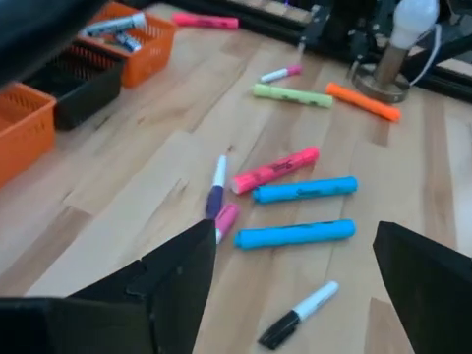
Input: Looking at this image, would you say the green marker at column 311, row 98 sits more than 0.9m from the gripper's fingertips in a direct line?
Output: No
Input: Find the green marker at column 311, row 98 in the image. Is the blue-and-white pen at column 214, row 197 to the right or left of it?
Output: Left
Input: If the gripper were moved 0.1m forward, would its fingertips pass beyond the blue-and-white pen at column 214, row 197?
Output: No
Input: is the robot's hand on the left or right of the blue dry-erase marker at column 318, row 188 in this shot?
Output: Left
